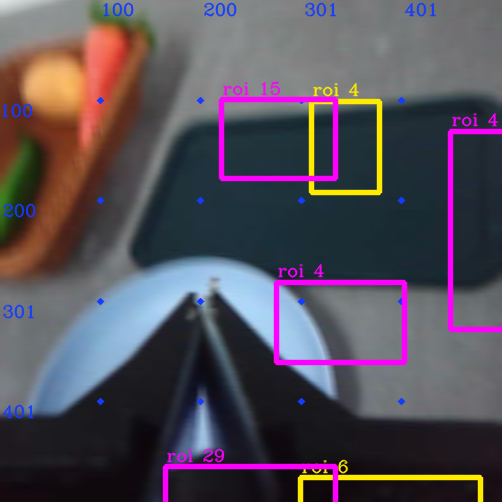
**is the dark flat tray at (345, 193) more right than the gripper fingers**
yes

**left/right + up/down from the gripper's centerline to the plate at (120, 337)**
left by 6.1 centimeters, down by 17.3 centimeters

